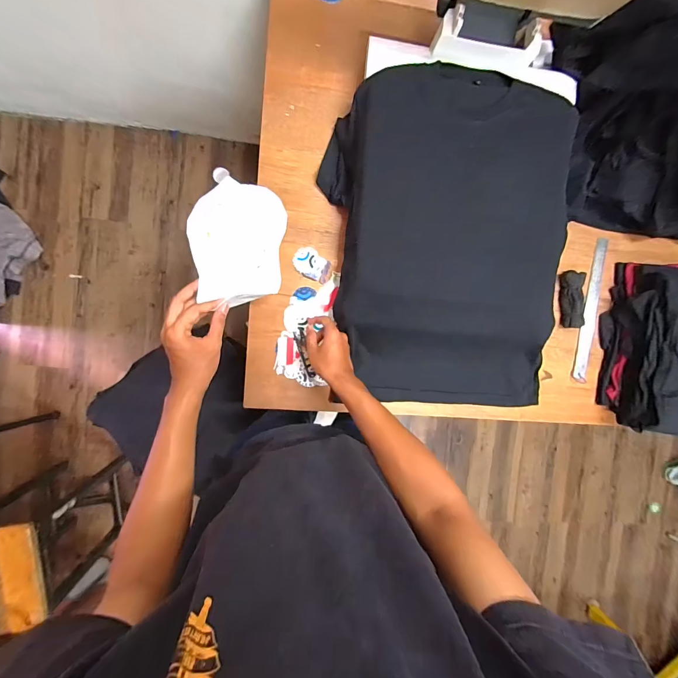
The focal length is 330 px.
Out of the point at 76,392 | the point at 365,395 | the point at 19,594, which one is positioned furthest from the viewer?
the point at 76,392

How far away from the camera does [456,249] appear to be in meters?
0.632

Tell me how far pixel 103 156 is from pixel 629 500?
2.999 meters

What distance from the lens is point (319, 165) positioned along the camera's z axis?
67.0 centimetres

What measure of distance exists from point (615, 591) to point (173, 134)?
3098mm

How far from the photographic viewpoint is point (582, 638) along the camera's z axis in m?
0.253

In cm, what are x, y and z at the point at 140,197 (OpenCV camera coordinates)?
(-83.2, -59.5, 137.0)

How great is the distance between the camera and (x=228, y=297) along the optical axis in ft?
1.629

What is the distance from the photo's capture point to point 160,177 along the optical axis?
1.364 metres

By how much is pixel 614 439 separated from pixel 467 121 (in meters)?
1.843

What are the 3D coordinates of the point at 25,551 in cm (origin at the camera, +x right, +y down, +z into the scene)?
(-83.6, 56.7, 86.9)

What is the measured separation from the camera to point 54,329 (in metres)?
1.364

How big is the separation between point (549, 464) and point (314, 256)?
1653mm

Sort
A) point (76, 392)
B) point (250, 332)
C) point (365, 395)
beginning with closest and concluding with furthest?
point (365, 395) < point (250, 332) < point (76, 392)

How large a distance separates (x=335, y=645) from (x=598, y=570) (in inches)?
89.64

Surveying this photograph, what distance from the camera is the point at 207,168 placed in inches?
55.09

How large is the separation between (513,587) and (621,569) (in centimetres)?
221.0

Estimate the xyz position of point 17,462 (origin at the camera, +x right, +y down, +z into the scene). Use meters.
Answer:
(-1.403, 0.540, 1.421)

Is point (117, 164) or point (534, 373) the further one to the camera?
point (117, 164)

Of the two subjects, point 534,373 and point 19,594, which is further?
point 19,594

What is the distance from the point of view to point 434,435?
154.5cm

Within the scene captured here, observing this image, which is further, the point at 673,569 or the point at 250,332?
the point at 673,569

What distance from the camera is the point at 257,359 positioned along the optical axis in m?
0.688
